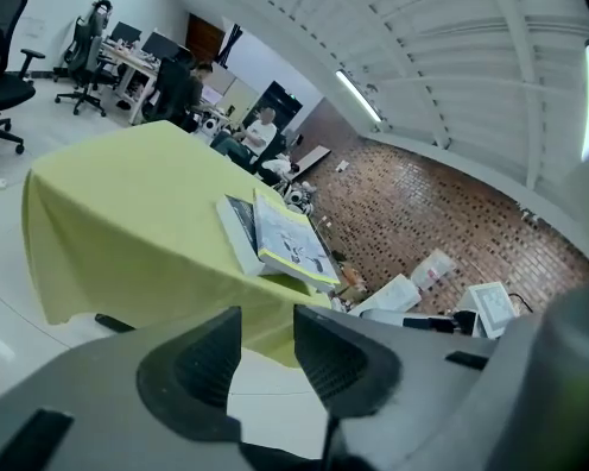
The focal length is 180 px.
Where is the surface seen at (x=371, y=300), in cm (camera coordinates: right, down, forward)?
(91.7, 76.8, 206.6)

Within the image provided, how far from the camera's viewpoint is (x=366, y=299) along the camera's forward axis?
7.660ft

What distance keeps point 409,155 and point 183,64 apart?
3.65m

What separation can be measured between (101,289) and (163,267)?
6.02 inches

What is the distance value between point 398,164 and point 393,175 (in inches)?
9.78

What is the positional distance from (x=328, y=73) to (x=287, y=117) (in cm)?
420.9

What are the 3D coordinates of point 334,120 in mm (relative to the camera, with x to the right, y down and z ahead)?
(1533, -4020, 5694)

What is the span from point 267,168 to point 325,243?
1872 millimetres

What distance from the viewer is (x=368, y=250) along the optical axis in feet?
9.11

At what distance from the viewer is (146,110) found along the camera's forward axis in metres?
1.24

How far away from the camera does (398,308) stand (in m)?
1.84

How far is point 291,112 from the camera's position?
6.62m

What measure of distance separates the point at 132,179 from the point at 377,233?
9.912 ft

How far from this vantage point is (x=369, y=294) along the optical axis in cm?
242.7

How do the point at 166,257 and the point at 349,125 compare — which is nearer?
the point at 166,257

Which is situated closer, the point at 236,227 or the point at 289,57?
the point at 236,227

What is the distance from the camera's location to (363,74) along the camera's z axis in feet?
8.20

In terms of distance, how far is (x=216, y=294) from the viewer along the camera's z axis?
0.28m

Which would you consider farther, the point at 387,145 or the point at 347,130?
the point at 347,130

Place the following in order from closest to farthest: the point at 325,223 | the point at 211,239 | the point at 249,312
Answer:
1. the point at 211,239
2. the point at 249,312
3. the point at 325,223

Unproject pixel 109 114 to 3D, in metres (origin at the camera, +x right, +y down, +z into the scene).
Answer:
(-2.327, -1.548, 1.263)

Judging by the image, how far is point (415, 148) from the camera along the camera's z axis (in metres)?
2.86

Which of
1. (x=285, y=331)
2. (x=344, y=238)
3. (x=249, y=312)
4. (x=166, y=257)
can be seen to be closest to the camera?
(x=166, y=257)
